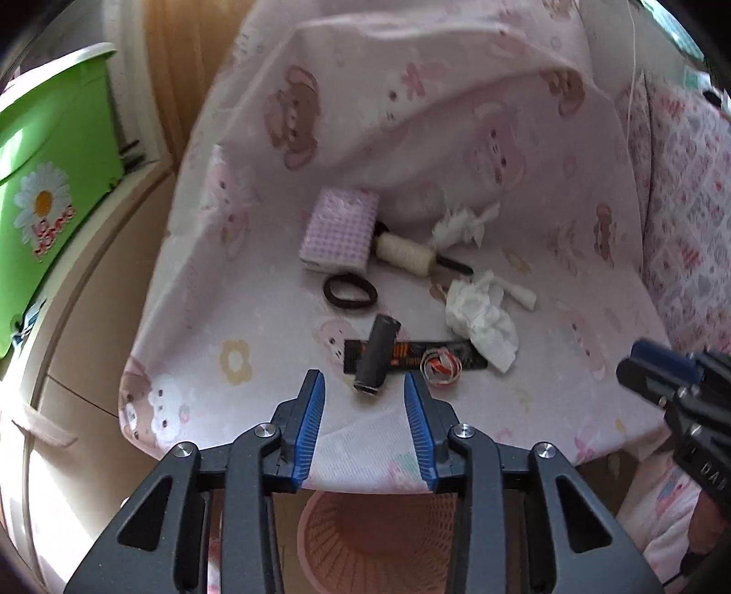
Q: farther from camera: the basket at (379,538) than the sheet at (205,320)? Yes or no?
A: Yes
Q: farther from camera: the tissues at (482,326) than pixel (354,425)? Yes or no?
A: Yes
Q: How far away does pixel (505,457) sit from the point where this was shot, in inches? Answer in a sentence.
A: The z-distance from the camera to pixel (505,457) is 2.6 in.
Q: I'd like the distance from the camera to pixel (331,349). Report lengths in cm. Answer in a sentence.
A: The camera is separated from pixel (331,349) by 18.9 cm.
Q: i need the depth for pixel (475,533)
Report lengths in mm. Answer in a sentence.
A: Looking through the camera, pixel (475,533) is about 40 mm away.
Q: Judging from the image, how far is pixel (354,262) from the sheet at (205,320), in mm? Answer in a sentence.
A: The vector from pixel (354,262) to the sheet at (205,320) has a length of 124 mm.
